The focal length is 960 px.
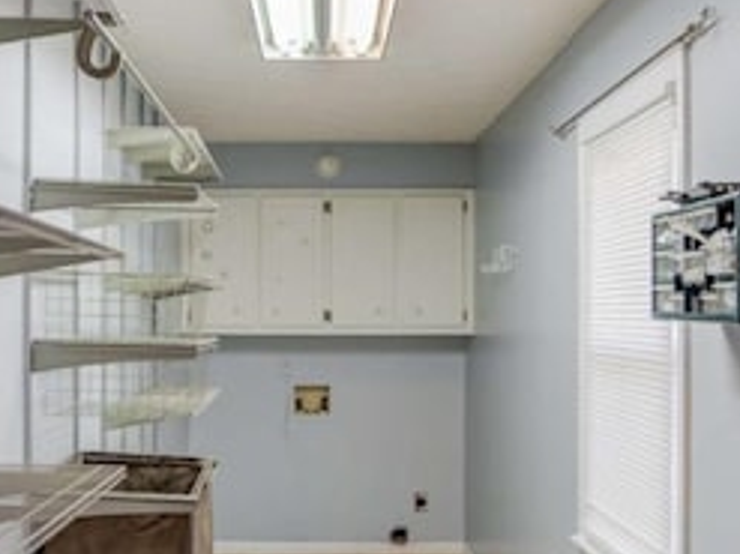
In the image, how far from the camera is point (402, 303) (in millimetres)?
5678

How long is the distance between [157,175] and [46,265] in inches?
80.7

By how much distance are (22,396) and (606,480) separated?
1843 mm

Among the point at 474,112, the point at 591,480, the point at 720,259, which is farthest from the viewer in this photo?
the point at 474,112

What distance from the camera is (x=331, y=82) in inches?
167

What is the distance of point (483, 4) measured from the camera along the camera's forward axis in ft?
10.4

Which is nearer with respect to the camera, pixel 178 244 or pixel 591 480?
pixel 591 480

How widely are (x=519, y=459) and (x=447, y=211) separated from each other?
6.00 ft

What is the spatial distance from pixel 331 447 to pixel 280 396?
435mm

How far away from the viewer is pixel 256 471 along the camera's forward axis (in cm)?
569

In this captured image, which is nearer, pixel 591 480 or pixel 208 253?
pixel 591 480

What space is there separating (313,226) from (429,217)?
695mm

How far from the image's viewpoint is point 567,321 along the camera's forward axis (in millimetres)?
3630

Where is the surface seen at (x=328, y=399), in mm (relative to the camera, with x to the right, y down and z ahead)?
(-263, 749, 5776)

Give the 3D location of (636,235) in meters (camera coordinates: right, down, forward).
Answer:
(0.80, -0.12, 2.95)

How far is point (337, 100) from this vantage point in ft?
15.1

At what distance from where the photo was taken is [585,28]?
11.2ft

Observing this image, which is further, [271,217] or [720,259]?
[271,217]

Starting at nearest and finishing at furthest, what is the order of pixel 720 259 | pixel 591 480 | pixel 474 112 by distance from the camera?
pixel 720 259
pixel 591 480
pixel 474 112

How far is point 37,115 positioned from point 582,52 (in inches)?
74.1

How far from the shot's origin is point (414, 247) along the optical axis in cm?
570

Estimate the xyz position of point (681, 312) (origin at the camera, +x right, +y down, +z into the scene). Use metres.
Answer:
(0.67, 0.08, 2.13)

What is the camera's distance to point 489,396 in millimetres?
5150
